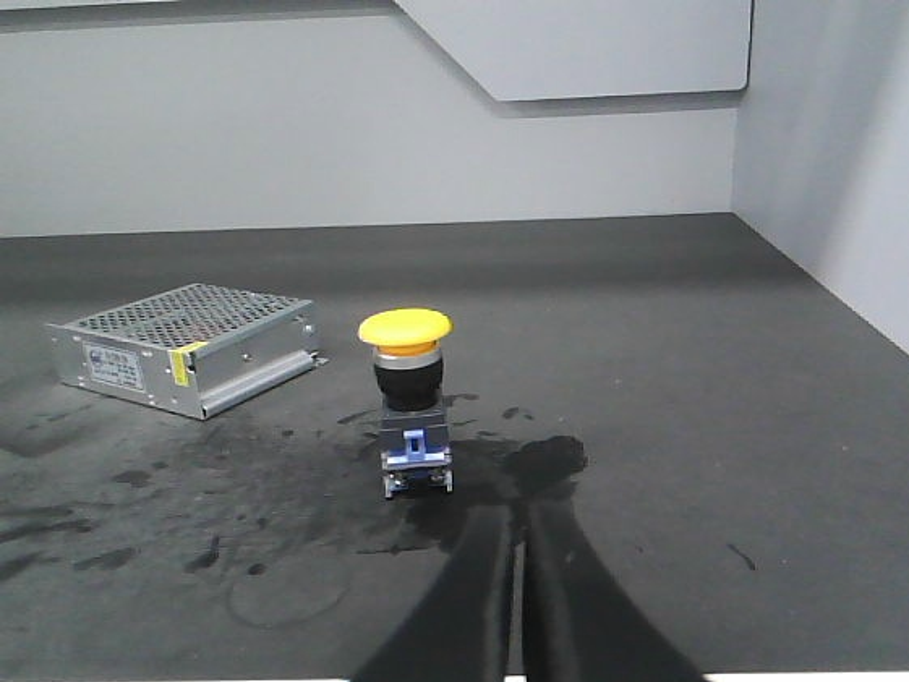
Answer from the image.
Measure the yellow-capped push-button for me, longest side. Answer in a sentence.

I'd put the yellow-capped push-button at 3.9 centimetres.

